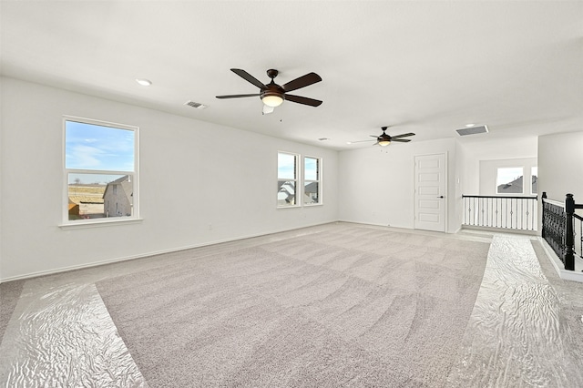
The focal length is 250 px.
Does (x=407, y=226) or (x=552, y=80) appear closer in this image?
(x=552, y=80)

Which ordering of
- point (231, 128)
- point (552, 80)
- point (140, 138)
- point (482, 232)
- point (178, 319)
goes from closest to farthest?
1. point (178, 319)
2. point (552, 80)
3. point (140, 138)
4. point (231, 128)
5. point (482, 232)

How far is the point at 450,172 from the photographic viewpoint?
670cm

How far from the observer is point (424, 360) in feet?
5.64

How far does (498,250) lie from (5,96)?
322 inches

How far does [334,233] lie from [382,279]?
3.33 m

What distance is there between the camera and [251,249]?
194 inches

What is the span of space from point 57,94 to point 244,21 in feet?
10.8

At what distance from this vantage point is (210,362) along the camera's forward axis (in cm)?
171

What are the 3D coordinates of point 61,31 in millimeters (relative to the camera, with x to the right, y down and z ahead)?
(-2097, -1483, 2262)

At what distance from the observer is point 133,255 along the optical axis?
4.27 meters

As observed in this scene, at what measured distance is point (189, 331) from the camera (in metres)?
2.08

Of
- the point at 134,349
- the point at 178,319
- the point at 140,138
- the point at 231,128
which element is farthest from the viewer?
the point at 231,128

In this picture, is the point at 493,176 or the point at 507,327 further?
the point at 493,176

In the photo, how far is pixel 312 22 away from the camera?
210cm

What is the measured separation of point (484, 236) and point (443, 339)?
5672 mm

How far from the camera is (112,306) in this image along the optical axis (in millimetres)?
2535

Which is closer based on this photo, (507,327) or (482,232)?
(507,327)

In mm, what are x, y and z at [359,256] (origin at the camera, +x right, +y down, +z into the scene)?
(1184, 1089, 4328)

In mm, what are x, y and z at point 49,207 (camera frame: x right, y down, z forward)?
(-3434, 188, 3521)

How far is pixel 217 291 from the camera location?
9.51 ft

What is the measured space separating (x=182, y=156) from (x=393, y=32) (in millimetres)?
4119

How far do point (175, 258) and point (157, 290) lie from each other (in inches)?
55.8
